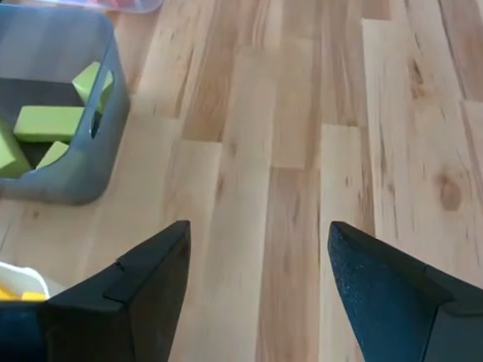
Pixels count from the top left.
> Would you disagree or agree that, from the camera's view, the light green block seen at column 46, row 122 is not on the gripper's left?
disagree
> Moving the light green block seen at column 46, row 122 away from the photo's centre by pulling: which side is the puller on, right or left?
left
